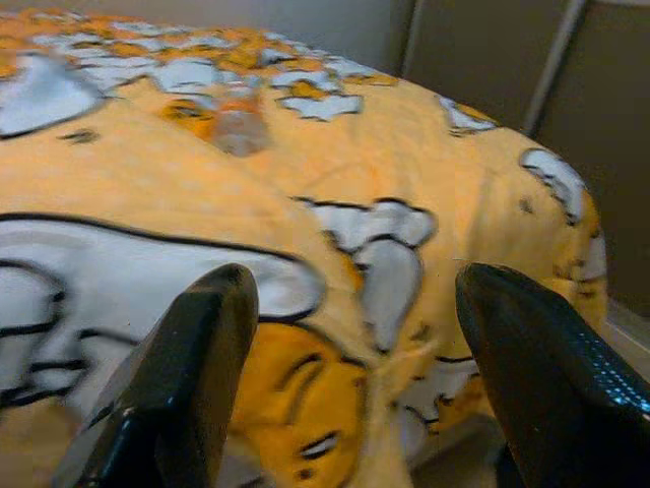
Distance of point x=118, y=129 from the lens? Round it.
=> roughly 0.35 metres
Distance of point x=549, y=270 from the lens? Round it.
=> roughly 0.56 metres
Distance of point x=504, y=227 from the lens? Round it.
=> roughly 0.49 metres
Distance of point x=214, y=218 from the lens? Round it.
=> roughly 0.30 metres
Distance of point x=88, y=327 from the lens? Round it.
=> roughly 0.27 metres
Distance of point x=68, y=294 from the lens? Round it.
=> roughly 0.27 metres
